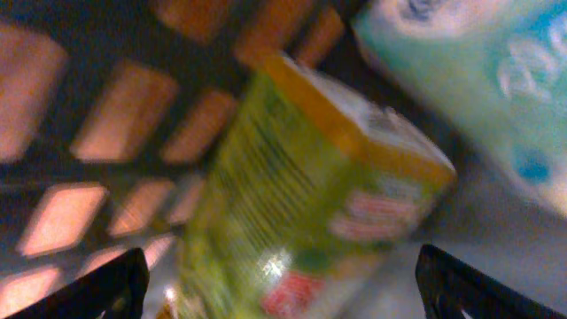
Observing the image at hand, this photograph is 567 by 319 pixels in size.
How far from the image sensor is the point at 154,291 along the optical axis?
15.0 centimetres

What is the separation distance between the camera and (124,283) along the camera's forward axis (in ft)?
0.263

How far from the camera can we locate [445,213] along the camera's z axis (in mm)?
121

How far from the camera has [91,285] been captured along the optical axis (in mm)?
68

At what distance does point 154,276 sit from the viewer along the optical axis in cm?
14.5

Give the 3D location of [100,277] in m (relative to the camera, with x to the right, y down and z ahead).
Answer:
(-0.046, 0.029, 0.071)

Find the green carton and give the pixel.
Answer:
[293, 177]

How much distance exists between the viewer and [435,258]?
8.5 cm

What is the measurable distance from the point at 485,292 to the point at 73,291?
9.3cm

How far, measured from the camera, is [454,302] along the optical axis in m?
0.074

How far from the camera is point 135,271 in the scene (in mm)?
86

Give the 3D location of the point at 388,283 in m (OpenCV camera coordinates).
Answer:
(0.049, 0.058, 0.134)
